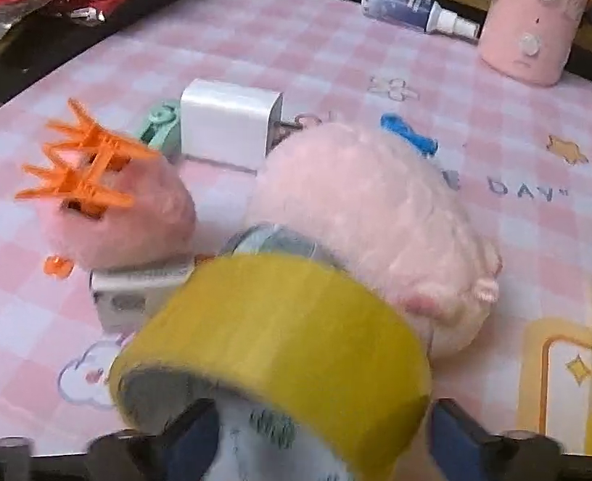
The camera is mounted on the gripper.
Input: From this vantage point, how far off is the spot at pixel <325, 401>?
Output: It's about 119 mm away.
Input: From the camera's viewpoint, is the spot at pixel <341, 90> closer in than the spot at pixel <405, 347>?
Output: no
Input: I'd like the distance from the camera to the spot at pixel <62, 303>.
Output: The depth is 229 mm.
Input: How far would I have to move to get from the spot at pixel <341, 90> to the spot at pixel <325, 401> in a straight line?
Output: Straight line: 316 mm.
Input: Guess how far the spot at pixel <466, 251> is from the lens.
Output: 195 mm, roughly.
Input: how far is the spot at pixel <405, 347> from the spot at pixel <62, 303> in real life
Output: Somewhere around 162 mm.
